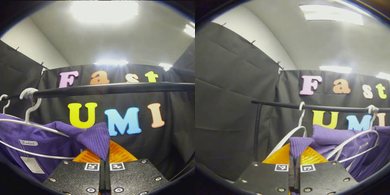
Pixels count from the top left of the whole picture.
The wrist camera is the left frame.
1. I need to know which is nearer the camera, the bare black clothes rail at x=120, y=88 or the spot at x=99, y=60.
The bare black clothes rail at x=120, y=88 is in front.
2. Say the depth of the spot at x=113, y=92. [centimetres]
It's roughly 13.0 cm from the lens.
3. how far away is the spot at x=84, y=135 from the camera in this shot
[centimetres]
That's 11.8 cm.
